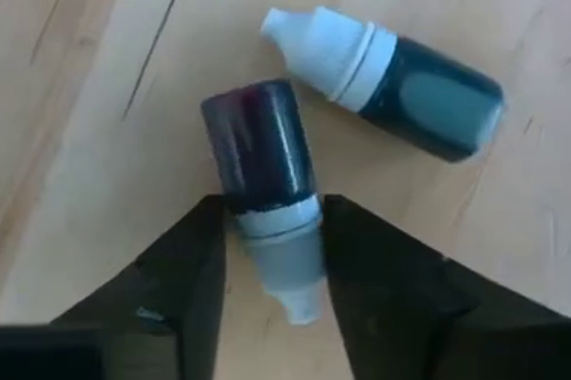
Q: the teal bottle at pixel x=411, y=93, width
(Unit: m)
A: Best guess: 0.016 m.
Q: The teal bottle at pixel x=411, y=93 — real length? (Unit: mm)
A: 49 mm.
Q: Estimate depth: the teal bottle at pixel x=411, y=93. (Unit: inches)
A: About 3.6 in from the camera.
